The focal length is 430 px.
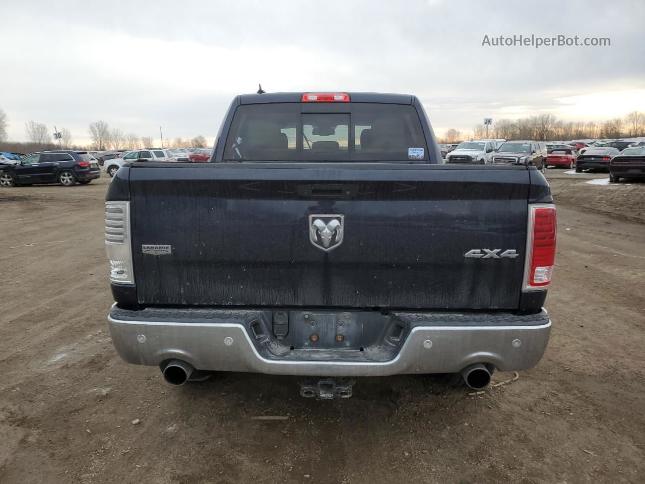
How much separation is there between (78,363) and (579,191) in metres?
18.9

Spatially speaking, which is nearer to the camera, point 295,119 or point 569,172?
point 295,119

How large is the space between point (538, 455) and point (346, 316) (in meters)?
1.49

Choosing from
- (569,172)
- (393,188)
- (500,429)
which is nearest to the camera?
(393,188)

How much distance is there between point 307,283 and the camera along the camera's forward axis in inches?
94.6

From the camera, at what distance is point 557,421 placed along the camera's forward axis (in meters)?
2.96

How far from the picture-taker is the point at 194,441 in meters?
2.75

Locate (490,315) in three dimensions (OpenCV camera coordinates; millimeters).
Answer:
(938, 409, 2373)

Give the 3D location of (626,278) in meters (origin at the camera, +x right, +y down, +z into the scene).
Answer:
(4.45, 0.53, 6.23)

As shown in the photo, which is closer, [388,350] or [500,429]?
[388,350]

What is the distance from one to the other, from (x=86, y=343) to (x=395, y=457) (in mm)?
3187

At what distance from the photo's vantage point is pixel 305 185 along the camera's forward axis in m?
2.27

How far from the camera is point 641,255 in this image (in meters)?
7.57

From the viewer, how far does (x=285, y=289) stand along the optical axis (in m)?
2.42

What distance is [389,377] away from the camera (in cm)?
357

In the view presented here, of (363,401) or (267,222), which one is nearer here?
(267,222)

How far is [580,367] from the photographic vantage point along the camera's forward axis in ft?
12.1

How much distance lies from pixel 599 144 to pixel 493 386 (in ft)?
137

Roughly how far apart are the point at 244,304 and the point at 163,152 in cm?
3054

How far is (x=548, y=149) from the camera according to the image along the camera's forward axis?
42656mm

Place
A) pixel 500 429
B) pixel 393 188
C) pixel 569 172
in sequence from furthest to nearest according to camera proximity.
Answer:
pixel 569 172 → pixel 500 429 → pixel 393 188

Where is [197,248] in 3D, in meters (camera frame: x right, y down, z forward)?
(-0.69, 0.04, 2.36)

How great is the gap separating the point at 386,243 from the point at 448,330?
0.56m
